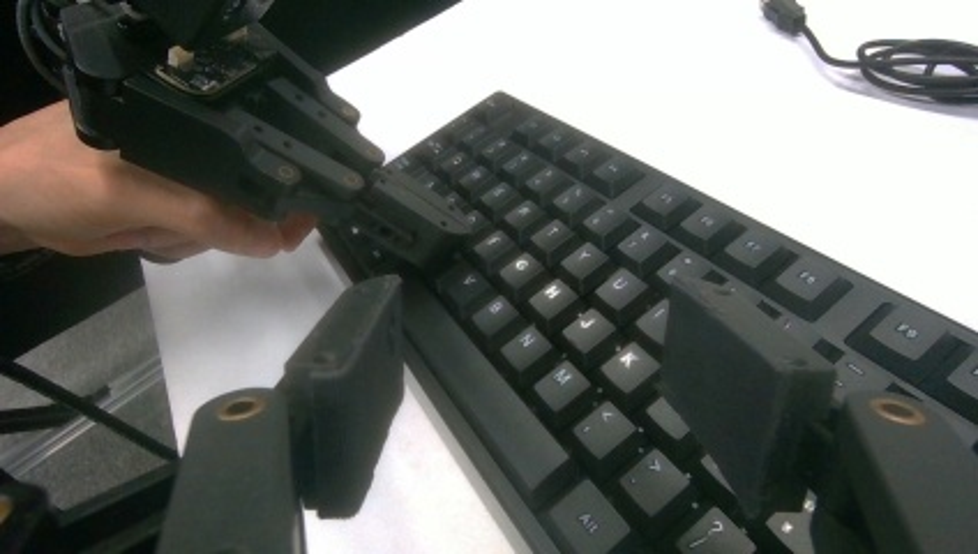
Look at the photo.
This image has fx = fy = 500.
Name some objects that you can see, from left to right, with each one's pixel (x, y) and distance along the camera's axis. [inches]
- black computer keyboard: [540, 347]; 6.5 in
- coiled black cable: [942, 70]; 8.9 in

